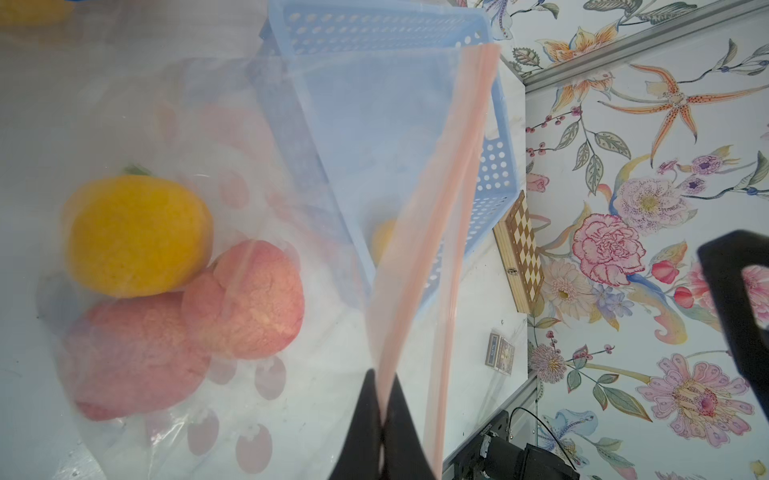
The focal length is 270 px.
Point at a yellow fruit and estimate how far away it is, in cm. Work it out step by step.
Pixel: (137, 222)
Opposite edges: (133, 175), (144, 295)
Apparent span = √((144 - 133)² + (295 - 175)²) = 121 px
Actual span ≈ 6.0 cm
Distance from the camera = focal length · actual span / apparent span = 270 · 6.0 / 121 = 13.4 cm
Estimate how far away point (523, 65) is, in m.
0.696
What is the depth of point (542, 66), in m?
0.692
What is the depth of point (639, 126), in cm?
59.5
